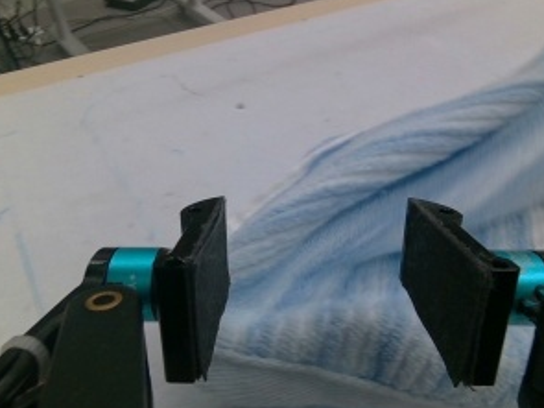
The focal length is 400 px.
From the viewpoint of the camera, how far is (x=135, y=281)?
77 millimetres

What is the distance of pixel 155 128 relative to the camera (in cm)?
25.0

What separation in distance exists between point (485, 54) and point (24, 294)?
0.360m

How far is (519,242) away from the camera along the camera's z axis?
0.615 feet

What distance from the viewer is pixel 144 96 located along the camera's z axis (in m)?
0.275

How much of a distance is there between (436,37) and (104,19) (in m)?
1.899

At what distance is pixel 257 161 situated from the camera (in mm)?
230

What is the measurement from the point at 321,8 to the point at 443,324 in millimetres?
374

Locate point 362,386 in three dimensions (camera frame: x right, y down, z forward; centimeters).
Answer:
(2.9, 5.9, 12.8)

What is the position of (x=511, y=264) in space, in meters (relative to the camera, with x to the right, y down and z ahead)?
(0.043, 0.011, 0.071)

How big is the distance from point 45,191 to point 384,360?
7.31 inches

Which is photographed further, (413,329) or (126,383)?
(413,329)

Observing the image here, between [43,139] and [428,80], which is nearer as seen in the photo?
[43,139]

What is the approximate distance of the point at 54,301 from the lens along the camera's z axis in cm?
16.7

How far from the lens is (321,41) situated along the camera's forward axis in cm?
33.7

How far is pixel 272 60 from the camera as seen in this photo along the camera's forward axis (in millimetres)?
314

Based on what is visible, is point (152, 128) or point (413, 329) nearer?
point (413, 329)

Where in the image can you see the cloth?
(441, 165)
